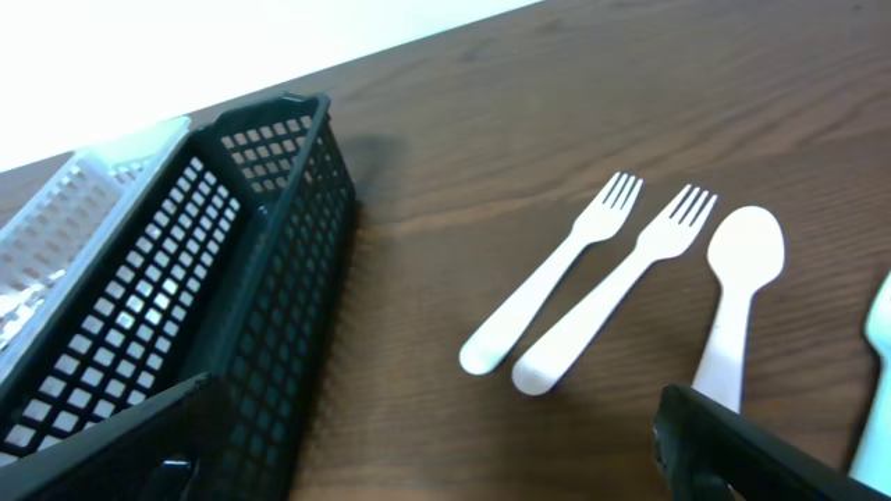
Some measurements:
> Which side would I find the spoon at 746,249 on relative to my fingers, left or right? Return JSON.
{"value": "right"}
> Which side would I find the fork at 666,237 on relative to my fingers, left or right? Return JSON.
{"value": "right"}
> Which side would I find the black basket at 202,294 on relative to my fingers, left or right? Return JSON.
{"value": "left"}
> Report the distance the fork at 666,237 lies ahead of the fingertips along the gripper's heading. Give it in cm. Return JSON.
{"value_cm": 17.1}
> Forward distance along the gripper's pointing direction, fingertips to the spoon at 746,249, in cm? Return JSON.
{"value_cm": 15.0}
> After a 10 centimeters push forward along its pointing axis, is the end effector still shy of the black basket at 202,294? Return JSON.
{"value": true}
